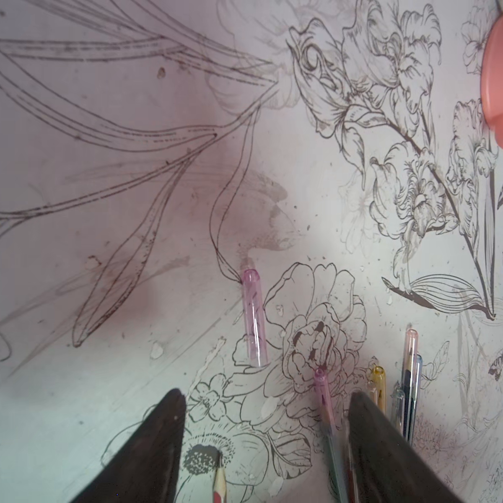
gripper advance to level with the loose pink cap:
55 mm.
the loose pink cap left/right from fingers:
Left: 8 mm.
